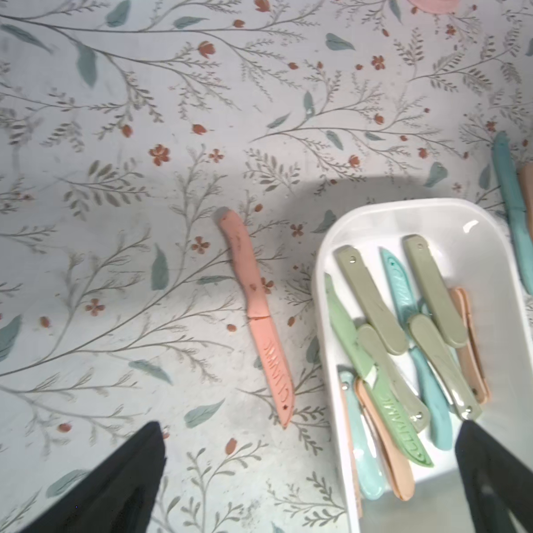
To bring the tool in line with the pink knife, nudge it left.
The forward offset of the pink knife from the gripper's fingertips along the gripper's pointing direction is 13.6 cm.
